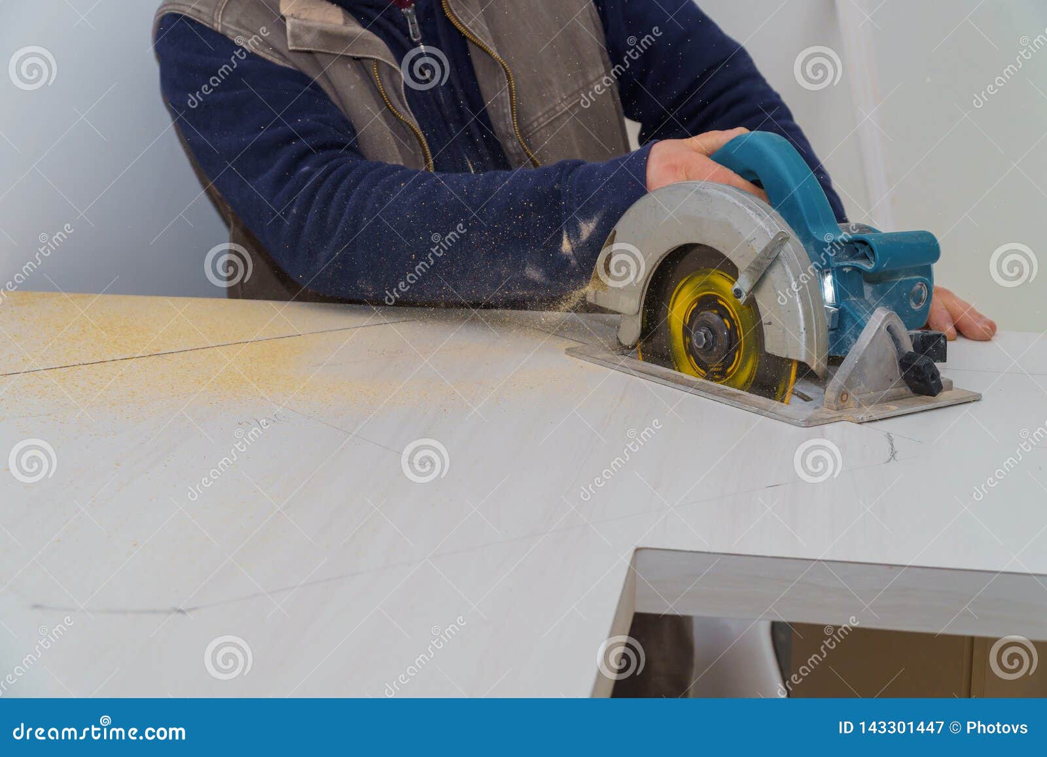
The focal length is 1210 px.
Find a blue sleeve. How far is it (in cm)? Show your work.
Position in the image: (378, 199)
Edges: (165, 99), (591, 270)
Apparent size = √((591 − 165)² + (270 − 99)²) = 459 px
True size ≈ 37.2 cm
Depth = focal length × true size / apparent size = 1210 × 37.2 / 459 = 98.1 cm
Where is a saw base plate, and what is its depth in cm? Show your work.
Position in the image: (778, 411)
Edges: (568, 354), (979, 398)
Apparent size = √((979 − 568)² + (398 − 354)²) = 413 px
True size ≈ 26.3 cm
Depth = focal length × true size / apparent size = 1210 × 26.3 / 413 = 77.1 cm
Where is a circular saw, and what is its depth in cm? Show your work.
Position in the image: (773, 298)
Edges: (606, 245), (980, 396)
Apparent size = √((980 − 606)² + (396 − 245)²) = 403 px
True size ≈ 26.1 cm
Depth = focal length × true size / apparent size = 1210 × 26.1 / 403 = 78.4 cm
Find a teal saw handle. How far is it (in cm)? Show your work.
Position in the image: (818, 209)
Edges: (726, 144), (929, 264)
Apparent size = √((929 − 726)² + (264 − 144)²) = 236 px
True size ≈ 15.4 cm
Depth = focal length × true size / apparent size = 1210 × 15.4 / 236 = 79.0 cm
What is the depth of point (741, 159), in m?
0.824
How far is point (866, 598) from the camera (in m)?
0.570
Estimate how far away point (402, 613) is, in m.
0.529
